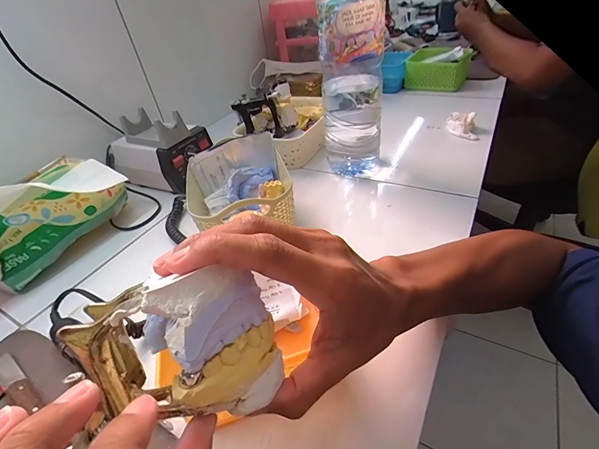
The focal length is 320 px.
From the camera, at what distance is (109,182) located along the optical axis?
17.26 inches

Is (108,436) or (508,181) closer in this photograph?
(108,436)

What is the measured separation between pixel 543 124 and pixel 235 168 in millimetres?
972

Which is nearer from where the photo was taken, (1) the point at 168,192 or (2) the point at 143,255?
(2) the point at 143,255

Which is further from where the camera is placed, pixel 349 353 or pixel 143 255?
pixel 143 255

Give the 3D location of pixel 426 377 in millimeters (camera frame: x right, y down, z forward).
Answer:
(102, 123, 254)

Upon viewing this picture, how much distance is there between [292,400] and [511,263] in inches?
8.95

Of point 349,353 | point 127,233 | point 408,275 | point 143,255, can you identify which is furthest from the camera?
point 127,233

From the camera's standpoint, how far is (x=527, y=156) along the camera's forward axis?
38.89 inches

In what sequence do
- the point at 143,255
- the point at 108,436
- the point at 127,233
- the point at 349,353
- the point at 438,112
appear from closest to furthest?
1. the point at 108,436
2. the point at 349,353
3. the point at 143,255
4. the point at 127,233
5. the point at 438,112

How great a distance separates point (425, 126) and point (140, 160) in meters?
0.506

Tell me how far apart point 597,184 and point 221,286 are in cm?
107.0

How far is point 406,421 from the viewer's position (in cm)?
24.1

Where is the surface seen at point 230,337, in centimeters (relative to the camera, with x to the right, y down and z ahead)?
(-3.1, 5.2, 14.5)

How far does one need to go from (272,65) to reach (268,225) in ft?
2.633

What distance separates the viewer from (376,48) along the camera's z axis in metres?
0.392

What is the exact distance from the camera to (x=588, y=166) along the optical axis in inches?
31.64

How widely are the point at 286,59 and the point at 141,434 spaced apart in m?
0.923

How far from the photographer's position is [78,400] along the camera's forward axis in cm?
10.4

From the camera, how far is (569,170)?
0.999m

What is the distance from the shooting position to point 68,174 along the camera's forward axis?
1.453ft

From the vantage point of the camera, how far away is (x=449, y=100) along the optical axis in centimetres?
73.2

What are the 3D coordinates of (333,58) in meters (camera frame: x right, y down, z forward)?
(0.043, -0.210, 0.401)
